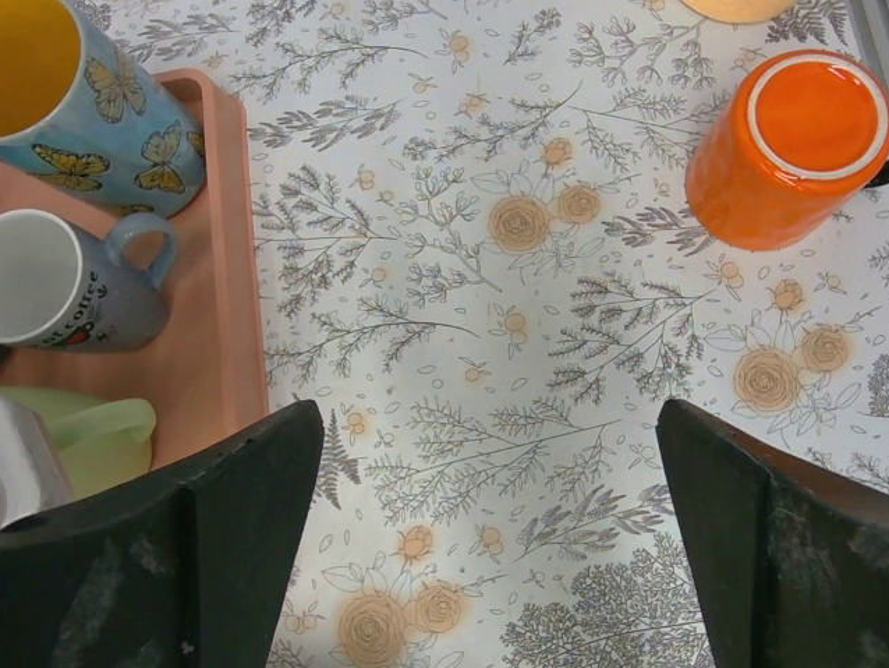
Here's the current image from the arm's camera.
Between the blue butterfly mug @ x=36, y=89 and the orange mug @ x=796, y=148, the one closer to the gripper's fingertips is the orange mug.
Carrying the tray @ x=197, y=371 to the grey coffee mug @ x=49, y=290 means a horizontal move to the left in the frame.
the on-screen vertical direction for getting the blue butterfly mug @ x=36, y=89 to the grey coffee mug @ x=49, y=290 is down
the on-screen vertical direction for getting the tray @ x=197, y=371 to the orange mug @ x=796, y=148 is up
